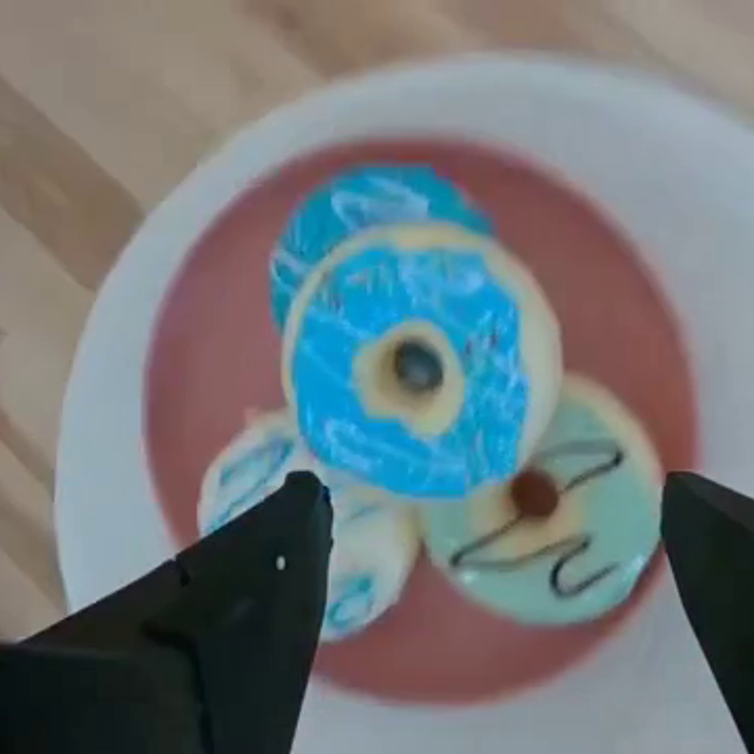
The light blue donut at pixel (378, 195) is at a depth of 21.7 centimeters.
Along the gripper's pointing direction, the blue-iced donut at pixel (419, 292) lies ahead of the fingertips by 8.5 centimeters.
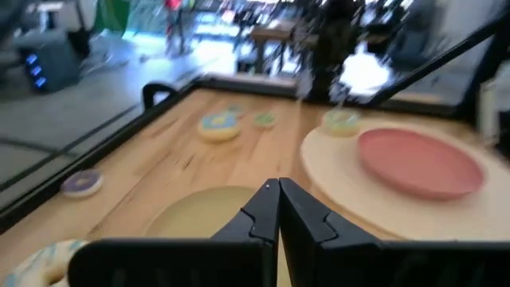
The pink dish at pixel (411, 160) is at a depth of 46.1 centimeters.
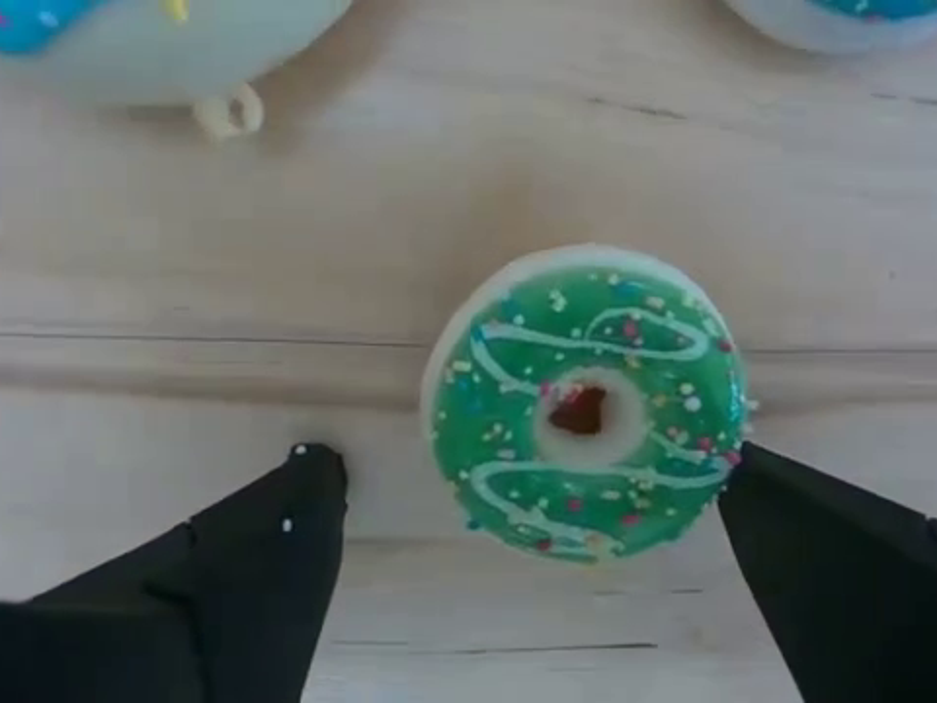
The tiny green donut at pixel (590, 323) is at a depth of 8.6 centimeters.
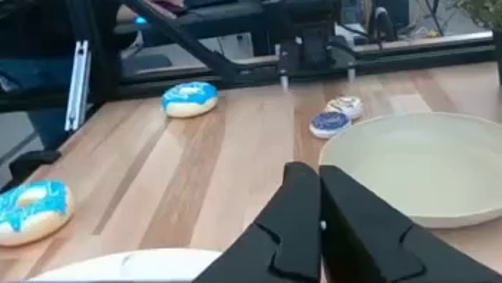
The big white plate at pixel (448, 164) is at a depth of 45.3 centimeters.
